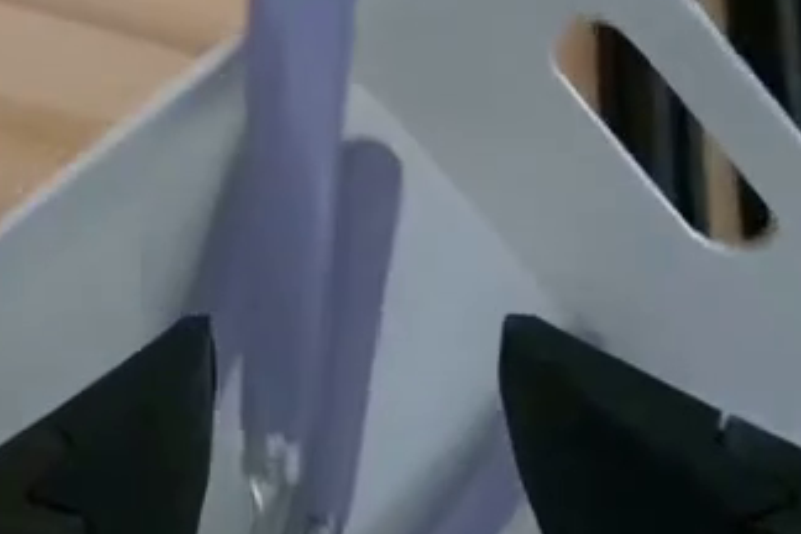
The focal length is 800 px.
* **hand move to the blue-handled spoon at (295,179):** Left: 0.010 metres, up: 0.012 metres and forward: 0.035 metres
